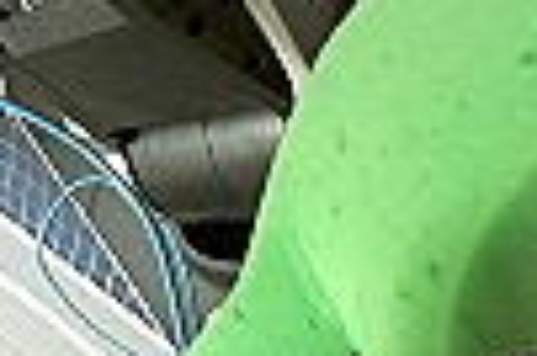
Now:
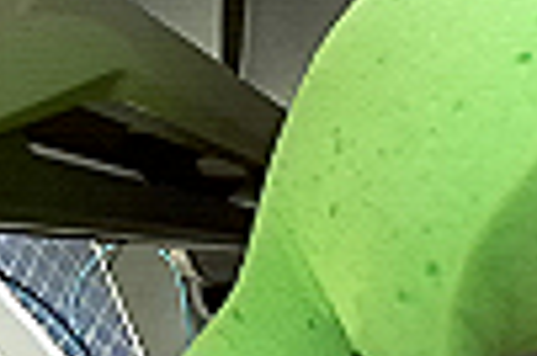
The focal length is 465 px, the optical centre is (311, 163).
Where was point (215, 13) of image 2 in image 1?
out of view
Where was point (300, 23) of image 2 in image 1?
out of view
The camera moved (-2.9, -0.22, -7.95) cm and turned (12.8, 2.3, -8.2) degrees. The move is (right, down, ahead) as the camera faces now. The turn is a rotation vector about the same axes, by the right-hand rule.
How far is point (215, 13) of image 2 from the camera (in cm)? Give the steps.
In image 1: out of view, so can't triangulate
Depth ≈ 47.8 cm
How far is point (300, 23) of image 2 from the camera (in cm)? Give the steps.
In image 1: out of view, so can't triangulate
Depth ≈ 47.6 cm
